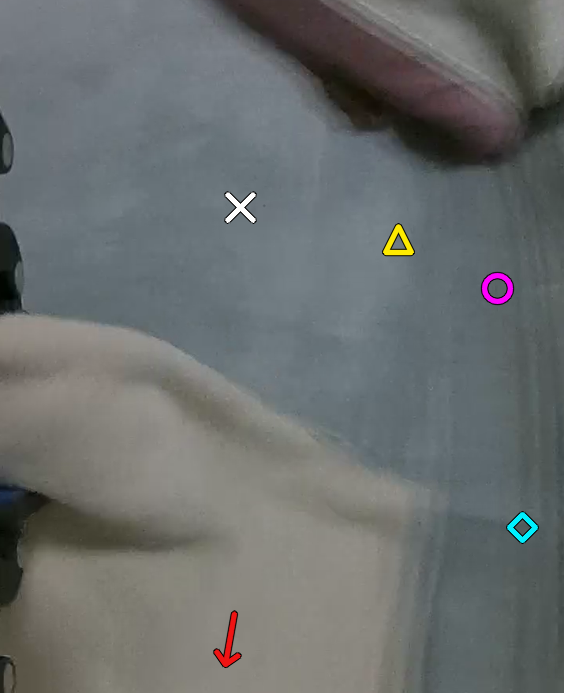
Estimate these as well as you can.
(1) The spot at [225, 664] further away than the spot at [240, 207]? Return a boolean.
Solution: False
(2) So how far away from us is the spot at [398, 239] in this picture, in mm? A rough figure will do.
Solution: 304 mm
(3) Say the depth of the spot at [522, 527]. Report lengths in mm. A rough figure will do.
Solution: 238 mm
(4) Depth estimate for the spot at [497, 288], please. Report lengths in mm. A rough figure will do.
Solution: 307 mm
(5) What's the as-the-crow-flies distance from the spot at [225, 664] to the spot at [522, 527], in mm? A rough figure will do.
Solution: 148 mm
